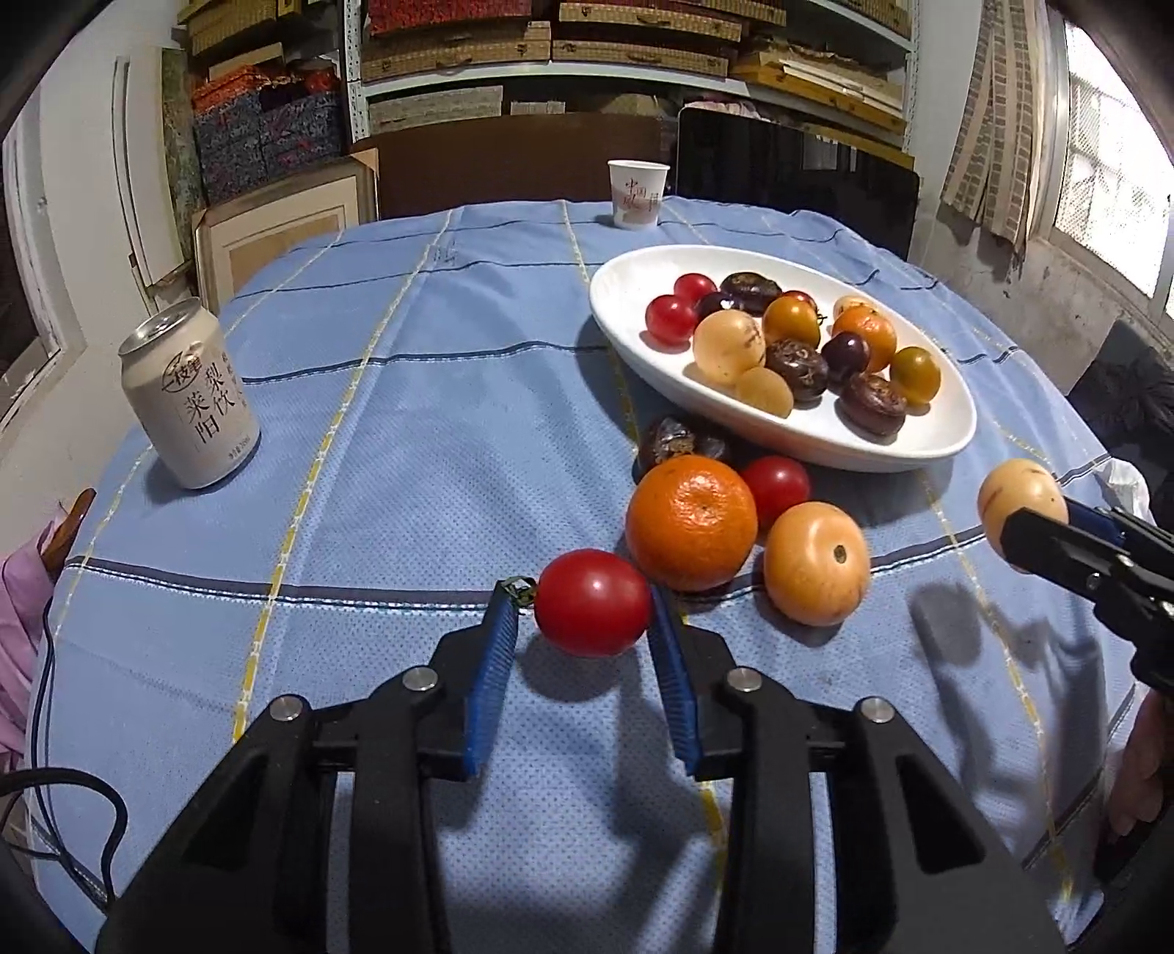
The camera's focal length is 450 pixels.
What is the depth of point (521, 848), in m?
0.094
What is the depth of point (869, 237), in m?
1.203
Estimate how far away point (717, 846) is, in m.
0.093
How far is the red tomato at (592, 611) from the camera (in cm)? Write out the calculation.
Physical size ~ 2.8 cm
Edge pixels: (590, 657), (595, 550)
Size in pixels = sqrt((595 - 590)**2 + (657 - 550)**2) = 107 px
Depth = focal length * physical size / size in pixels = 450 * 2.8 / 107 = 11.8 cm
